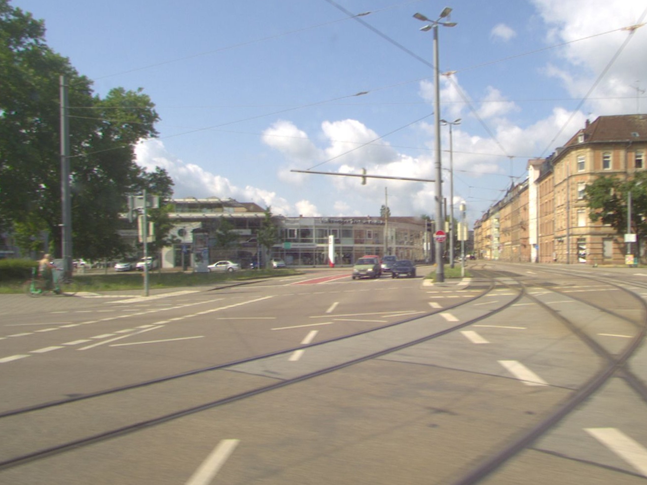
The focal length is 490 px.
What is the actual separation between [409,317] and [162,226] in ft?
81.5

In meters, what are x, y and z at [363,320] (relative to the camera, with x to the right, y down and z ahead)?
(0.95, 1.75, 11.23)

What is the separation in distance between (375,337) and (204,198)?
74.8m

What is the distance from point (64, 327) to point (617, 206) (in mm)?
57654

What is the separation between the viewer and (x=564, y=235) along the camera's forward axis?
6225 cm

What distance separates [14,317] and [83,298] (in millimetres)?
7032

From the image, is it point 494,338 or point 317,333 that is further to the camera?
point 317,333

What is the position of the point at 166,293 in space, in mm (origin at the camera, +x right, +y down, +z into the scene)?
(-7274, 2309, 23793)

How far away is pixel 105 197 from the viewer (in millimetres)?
42473

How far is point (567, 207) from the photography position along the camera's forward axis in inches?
2496

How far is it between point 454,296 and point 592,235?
52.2 metres

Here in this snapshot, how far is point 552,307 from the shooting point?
522 inches

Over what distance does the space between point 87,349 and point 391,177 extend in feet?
67.6

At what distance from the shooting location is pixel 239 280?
32971 millimetres

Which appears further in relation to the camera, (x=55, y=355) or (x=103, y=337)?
(x=103, y=337)

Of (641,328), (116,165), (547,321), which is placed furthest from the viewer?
(116,165)

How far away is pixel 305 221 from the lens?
75002mm

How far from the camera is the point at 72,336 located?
9.54 metres

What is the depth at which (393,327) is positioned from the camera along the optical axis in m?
9.99

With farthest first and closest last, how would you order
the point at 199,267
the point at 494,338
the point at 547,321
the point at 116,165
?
the point at 199,267, the point at 116,165, the point at 547,321, the point at 494,338

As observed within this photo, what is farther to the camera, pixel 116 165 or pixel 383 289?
pixel 116 165

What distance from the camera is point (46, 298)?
2043 centimetres

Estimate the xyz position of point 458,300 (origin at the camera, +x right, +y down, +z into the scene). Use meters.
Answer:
(4.66, 1.90, 16.30)
